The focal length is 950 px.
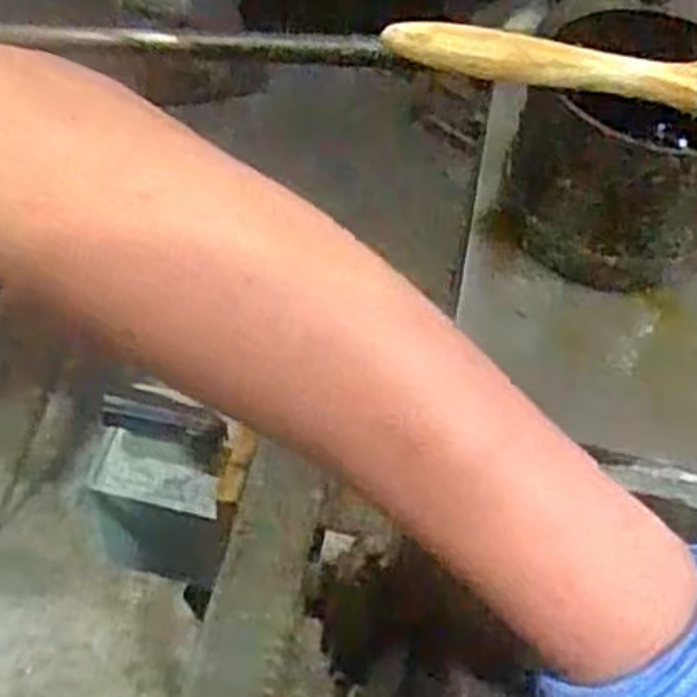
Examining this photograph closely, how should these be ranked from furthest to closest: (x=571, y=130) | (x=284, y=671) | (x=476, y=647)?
(x=284, y=671), (x=476, y=647), (x=571, y=130)

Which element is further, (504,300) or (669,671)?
(504,300)

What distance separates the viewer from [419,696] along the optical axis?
1.449ft

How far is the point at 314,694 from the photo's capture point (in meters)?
0.551

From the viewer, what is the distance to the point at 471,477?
0.246 metres

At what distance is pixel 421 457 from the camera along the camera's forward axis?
24.2 centimetres

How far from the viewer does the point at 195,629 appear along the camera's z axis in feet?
4.259

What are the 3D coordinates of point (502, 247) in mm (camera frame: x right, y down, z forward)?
(54, -36, 336)

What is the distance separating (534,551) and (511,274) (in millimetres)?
114

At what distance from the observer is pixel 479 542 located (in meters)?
0.249

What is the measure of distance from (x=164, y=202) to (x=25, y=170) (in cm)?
3.3

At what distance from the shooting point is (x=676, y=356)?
321 mm

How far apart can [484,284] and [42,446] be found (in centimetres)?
120.3

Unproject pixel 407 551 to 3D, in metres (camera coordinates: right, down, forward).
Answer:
(0.027, 0.091, 0.455)

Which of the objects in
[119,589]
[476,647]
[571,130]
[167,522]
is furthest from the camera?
[119,589]

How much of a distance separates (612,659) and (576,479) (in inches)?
1.78

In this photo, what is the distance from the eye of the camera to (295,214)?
24.0cm

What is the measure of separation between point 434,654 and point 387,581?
37mm

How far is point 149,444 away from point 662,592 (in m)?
0.466

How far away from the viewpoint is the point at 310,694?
1.808ft

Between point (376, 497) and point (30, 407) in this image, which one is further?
point (30, 407)

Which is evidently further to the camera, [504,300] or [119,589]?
[119,589]

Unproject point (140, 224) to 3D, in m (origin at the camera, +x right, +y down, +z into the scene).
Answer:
(-0.049, -0.030, 0.222)
